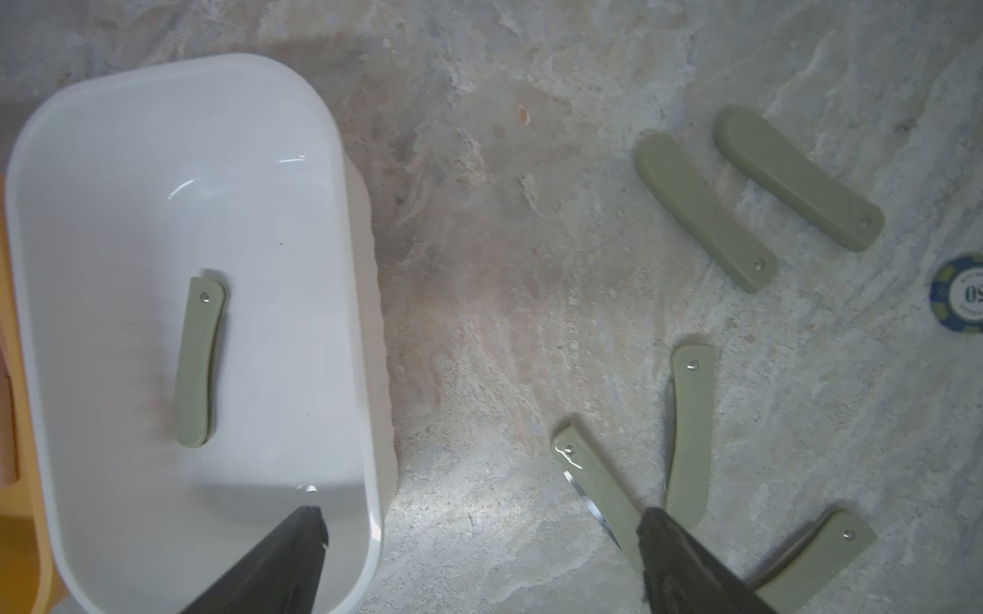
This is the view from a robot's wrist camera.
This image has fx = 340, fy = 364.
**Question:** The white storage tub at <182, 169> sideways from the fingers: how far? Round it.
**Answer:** left 18 centimeters

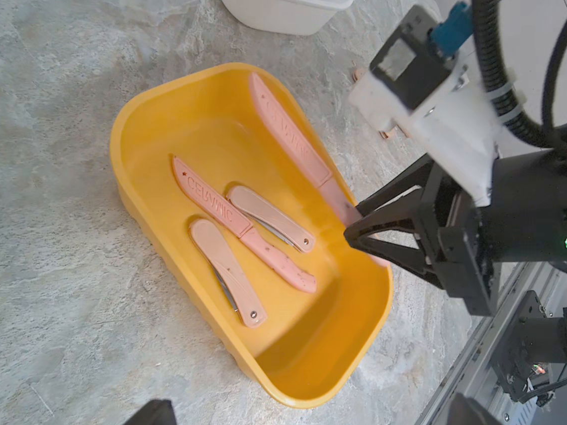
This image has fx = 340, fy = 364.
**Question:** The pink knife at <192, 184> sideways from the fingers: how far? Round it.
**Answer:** left 10 centimeters

